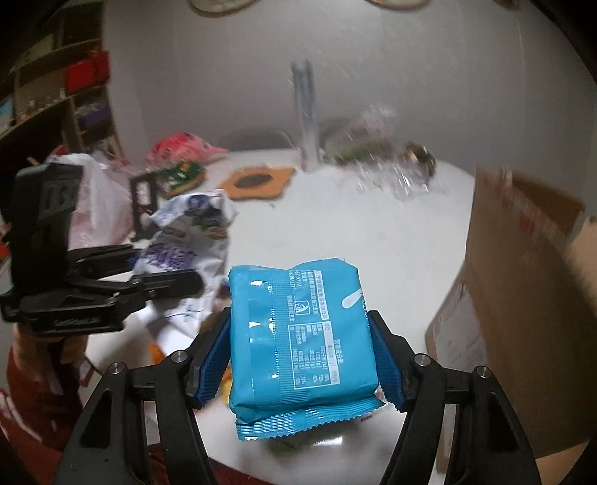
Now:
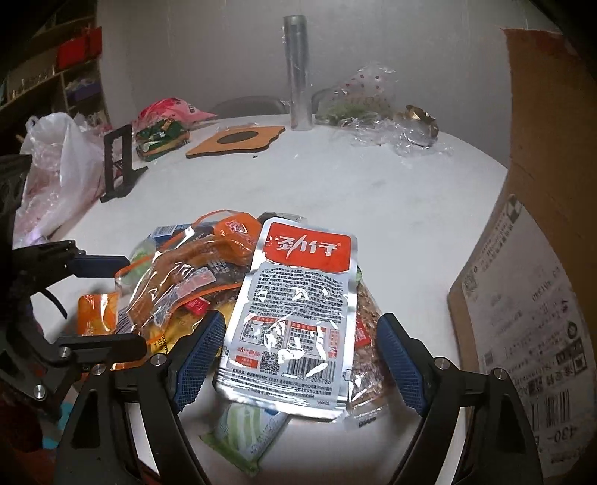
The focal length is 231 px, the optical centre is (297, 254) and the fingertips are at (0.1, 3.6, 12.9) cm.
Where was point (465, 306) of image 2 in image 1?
[434, 343]
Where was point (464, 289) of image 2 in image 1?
[434, 332]
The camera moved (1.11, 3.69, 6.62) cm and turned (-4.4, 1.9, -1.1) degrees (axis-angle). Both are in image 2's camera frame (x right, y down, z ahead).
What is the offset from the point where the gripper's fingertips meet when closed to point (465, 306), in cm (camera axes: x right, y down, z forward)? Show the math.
In image 1: (434, 343)
Lens distortion: large, but it has little effect on this depth
With the camera's turn undone = (434, 343) rotated by (4.4, -1.9, 1.1) degrees = (419, 324)
Shift in x = 419 - 465 = -46 px
Pixels from centre = 419 - 297 = 122 px
Depth = (focal length * move right - pixels from centre * move ahead) / shift = (231 * 1.11 - 122 * 6.62) / (-46) = (256.41 - 807.64) / (-46) = -551.23 / (-46) = 12.0 cm
Right of the camera: about 11.2 cm
Down from the camera: about 3.5 cm
From the fingertips = (right, down, depth) - fingertips = (11.2, 3.5, 12.0) - (0.1, 3.6, 12.9) = (11.1, -0.1, -0.9) cm
Between the fingers? no
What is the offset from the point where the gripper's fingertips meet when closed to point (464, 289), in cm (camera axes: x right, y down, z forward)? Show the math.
In image 1: (434, 332)
Lens distortion: large, but it has little effect on this depth
With the camera's turn undone = (434, 332) rotated by (4.4, -1.9, 1.1) degrees = (420, 314)
Shift in x = 420 - 464 = -44 px
Pixels from centre = 420 - 297 = 123 px
Depth = (focal length * move right - pixels from centre * move ahead) / shift = (231 * 1.11 - 123 * 6.62) / (-44) = (256.41 - 814.26) / (-44) = -557.85 / (-44) = 12.7 cm
Right of the camera: about 11.6 cm
Down from the camera: about 2.5 cm
From the fingertips = (right, down, depth) - fingertips = (11.6, 2.5, 12.7) - (0.1, 3.6, 12.9) = (11.5, -1.1, -0.2) cm
Between the fingers? no
